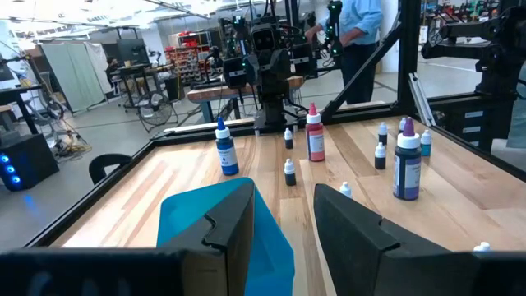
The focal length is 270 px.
How much distance separates the camera from the bottle at (408, 157) (inches)?
=> 14.5 inches
How much distance separates the camera from the white cap at (289, 164) (inches)?
=> 18.8 inches
What lateral offset do the fingertips have to make up to be aligned with the bottle at (408, 157) (inches)?
=> 7.4 inches right
